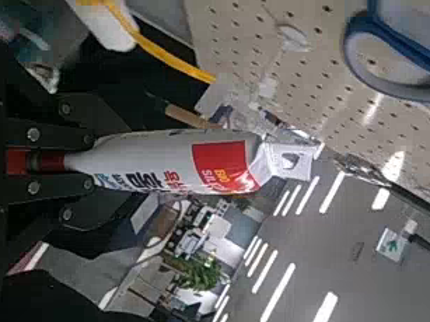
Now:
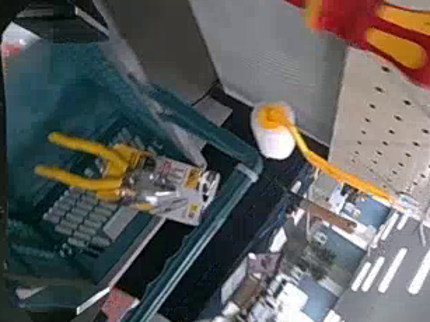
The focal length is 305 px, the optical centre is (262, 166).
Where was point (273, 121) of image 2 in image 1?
out of view
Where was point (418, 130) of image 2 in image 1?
[254, 19]
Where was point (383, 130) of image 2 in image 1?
[229, 23]
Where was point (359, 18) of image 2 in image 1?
out of view
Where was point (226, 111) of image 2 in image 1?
hidden
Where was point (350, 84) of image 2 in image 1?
out of view
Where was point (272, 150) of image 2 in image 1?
[108, 39]
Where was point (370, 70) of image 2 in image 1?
out of view
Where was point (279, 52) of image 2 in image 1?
out of view
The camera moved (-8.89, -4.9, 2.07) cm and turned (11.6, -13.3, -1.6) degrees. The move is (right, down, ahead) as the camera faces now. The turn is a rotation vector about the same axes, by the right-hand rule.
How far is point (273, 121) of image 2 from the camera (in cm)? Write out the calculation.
Match in image 1: out of view, so can't triangulate
Depth by eye ≈ 28.6 cm
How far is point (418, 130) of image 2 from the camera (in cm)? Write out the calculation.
Match in image 1: (254, 19)
Lens distortion: small
Corrected for the turn = (254, 19) rotated by (-11.6, 13.3, 1.6) degrees = (327, 88)
Parallax in x = 327 − 418 = -91 px
Pixels from centre = 327 − 262 = 65 px
Depth = (focal length × move right − pixels from centre × move ahead) ÷ parallax = (305 × (-8.89) − 65 × 2.07) ÷ (-91) = (-2711.45 − 134.55) ÷ (-91) = -2846 ÷ (-91) = 31.3 cm
